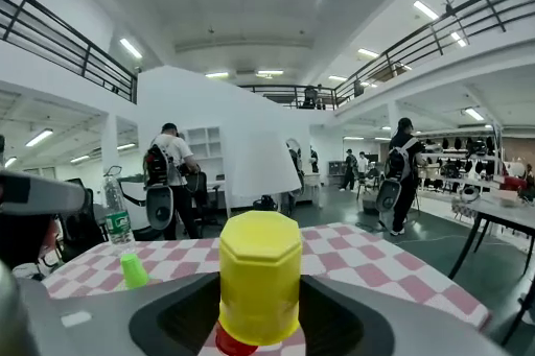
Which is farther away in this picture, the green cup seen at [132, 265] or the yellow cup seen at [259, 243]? The green cup, by depth.
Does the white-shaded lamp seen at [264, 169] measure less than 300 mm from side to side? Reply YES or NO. YES.
